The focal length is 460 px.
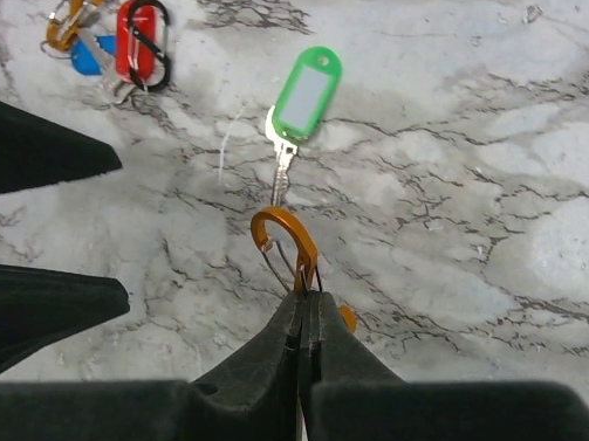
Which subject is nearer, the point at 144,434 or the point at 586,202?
the point at 144,434

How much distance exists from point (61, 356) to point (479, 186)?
0.25m

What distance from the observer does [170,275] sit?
0.25 metres

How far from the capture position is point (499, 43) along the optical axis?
0.654 ft

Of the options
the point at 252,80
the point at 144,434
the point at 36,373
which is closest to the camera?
the point at 144,434

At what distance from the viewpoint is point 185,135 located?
25.7 centimetres

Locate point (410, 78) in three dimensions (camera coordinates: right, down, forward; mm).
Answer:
(54, -66, 213)

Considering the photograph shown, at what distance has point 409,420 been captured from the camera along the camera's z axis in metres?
0.03

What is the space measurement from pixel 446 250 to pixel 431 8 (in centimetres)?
11.2

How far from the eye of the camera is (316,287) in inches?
8.67

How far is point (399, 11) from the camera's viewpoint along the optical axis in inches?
8.57

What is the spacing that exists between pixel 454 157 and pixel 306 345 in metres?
0.14

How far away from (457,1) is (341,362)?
7.40 inches

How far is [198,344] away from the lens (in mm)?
245

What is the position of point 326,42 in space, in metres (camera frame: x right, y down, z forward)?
(0.016, -0.088, 0.231)

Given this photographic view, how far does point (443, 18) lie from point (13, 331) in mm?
209

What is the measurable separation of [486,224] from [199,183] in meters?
0.15

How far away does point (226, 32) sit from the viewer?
253mm

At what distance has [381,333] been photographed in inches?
8.23

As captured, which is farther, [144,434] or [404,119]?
[404,119]

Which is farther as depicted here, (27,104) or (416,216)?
(27,104)

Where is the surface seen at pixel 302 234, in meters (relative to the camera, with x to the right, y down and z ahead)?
(0.003, 0.004, 0.138)

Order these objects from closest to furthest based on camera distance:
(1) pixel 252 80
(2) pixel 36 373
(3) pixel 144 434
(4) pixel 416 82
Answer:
(3) pixel 144 434 < (4) pixel 416 82 < (1) pixel 252 80 < (2) pixel 36 373
